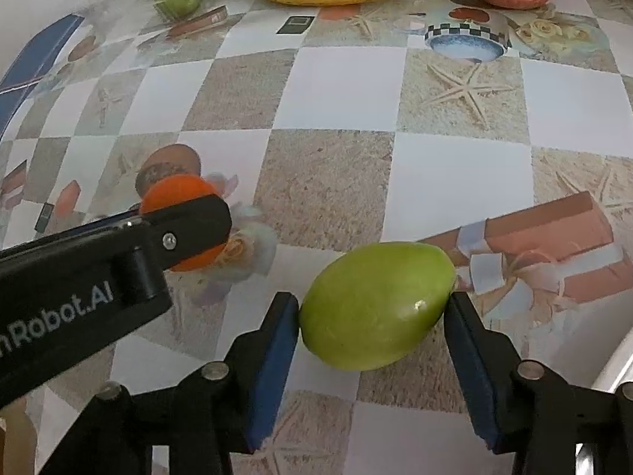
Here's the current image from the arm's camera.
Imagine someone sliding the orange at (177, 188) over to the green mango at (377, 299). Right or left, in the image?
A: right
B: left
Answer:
A
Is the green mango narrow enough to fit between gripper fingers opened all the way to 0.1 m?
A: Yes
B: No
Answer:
A
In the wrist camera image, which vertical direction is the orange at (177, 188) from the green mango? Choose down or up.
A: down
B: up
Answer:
B
